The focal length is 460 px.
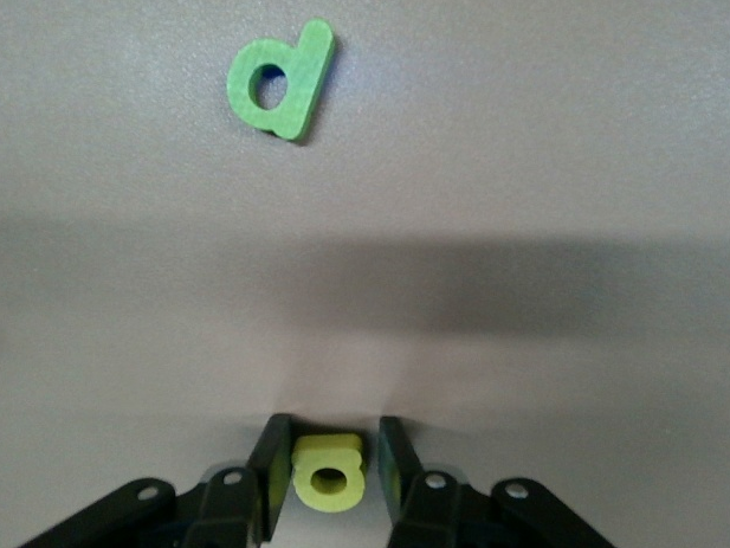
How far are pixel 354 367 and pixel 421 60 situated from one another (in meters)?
0.095

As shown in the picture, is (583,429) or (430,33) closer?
(430,33)

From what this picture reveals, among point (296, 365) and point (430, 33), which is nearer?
point (430, 33)

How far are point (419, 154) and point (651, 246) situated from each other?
0.075 metres

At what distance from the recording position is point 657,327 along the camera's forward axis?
140mm

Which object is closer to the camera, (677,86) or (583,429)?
(677,86)

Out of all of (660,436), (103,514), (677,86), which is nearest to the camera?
(103,514)

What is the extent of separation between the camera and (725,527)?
0.153 m

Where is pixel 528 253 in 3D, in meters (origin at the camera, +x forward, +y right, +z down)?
(0.138, 0.050, -0.006)

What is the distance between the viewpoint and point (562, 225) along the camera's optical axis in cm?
13.6

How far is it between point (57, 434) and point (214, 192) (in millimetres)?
108

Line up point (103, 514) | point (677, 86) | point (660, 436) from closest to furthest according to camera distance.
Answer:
1. point (103, 514)
2. point (677, 86)
3. point (660, 436)

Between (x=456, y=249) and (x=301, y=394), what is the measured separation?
0.070m

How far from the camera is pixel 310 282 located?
0.477ft

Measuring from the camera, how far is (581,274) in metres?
0.138

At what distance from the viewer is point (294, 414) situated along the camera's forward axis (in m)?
0.156

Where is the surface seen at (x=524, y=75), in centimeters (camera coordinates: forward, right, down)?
(12.8, 4.5, -5.6)

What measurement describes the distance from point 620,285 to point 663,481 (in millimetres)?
71

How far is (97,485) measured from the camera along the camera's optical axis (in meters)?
0.168

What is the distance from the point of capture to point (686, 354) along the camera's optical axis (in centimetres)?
14.1

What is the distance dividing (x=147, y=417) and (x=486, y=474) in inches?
4.71

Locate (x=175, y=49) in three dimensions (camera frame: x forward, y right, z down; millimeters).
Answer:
(134, -55, -66)

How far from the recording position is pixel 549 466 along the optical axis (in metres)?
0.153
